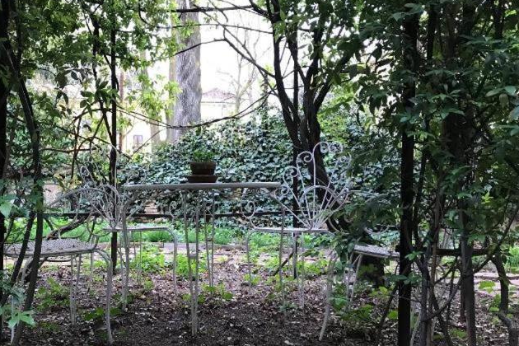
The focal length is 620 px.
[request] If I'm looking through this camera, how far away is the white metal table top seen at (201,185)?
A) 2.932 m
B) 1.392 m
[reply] A
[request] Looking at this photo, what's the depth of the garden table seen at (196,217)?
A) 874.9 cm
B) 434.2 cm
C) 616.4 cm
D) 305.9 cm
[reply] D
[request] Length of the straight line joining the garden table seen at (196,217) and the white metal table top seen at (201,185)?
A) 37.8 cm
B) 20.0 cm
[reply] B
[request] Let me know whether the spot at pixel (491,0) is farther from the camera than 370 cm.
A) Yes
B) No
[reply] B
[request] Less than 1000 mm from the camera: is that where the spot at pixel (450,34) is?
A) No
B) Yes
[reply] A
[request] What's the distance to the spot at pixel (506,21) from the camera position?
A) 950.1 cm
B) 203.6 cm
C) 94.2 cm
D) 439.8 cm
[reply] B
